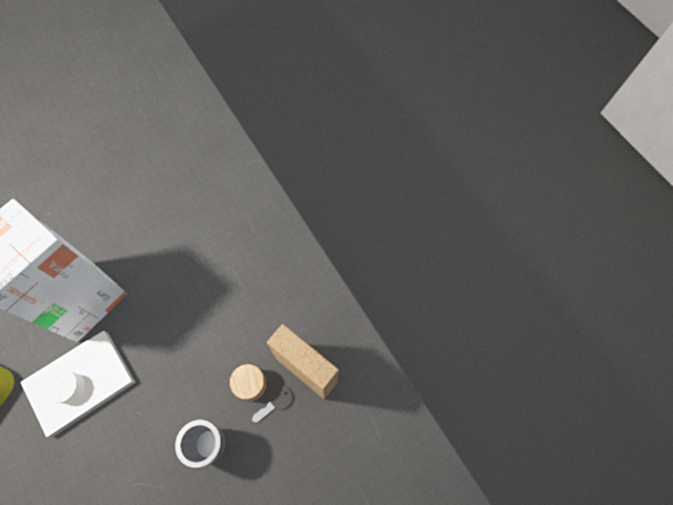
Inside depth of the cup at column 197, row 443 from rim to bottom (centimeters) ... 5.1
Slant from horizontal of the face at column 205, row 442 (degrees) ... 0
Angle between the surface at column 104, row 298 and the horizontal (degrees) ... 90
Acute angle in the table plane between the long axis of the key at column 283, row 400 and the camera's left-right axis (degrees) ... 30
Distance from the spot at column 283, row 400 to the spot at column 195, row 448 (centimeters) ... 11.0
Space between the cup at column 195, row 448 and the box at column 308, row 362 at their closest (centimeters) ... 9.7
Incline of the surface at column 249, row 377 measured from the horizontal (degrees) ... 0
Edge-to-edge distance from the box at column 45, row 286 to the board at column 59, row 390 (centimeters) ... 1.1
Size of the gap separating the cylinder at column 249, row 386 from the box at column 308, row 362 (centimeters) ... 2.3
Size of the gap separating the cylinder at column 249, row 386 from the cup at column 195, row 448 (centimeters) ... 3.8
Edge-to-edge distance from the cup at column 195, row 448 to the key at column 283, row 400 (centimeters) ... 3.5
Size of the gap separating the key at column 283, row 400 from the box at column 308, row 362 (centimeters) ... 1.7
